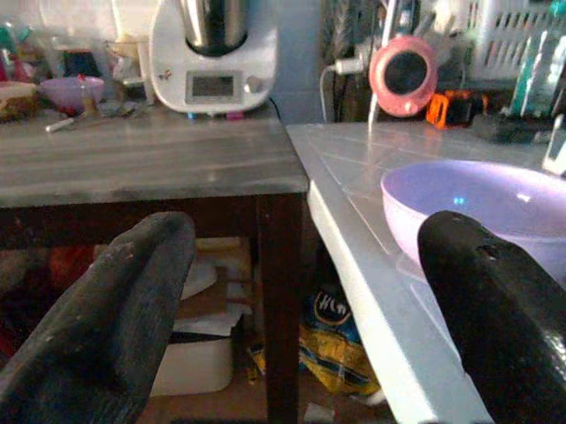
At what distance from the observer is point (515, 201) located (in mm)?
268

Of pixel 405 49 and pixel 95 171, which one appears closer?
pixel 95 171

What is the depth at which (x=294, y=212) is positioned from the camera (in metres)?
0.447

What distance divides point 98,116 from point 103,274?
0.801 meters

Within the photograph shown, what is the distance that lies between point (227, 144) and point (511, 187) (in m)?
0.402

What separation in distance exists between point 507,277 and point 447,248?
20mm

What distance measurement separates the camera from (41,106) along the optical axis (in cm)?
76.6

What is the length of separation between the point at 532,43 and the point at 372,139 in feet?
1.159

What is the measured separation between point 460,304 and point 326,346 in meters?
0.776

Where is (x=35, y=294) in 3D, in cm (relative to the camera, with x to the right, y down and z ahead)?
(-65.5, 22.3, 94.7)

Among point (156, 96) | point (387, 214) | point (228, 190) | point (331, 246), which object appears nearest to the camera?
point (387, 214)

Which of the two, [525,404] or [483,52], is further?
[483,52]

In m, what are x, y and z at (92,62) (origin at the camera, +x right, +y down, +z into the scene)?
(-0.469, -0.363, 0.879)

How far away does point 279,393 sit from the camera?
0.651 metres

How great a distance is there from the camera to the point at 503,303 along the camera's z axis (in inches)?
2.50

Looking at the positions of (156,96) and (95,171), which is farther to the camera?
(156,96)

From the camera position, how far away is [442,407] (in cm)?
15.7

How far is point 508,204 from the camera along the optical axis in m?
0.270

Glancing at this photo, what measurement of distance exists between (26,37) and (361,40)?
778 millimetres

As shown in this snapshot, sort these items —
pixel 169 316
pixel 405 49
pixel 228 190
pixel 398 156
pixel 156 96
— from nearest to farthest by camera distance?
pixel 169 316 < pixel 228 190 < pixel 398 156 < pixel 405 49 < pixel 156 96

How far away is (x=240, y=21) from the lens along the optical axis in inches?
29.10

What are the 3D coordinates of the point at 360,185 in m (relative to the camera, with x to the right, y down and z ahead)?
(0.087, -0.029, 0.409)

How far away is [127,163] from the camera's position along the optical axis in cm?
48.1
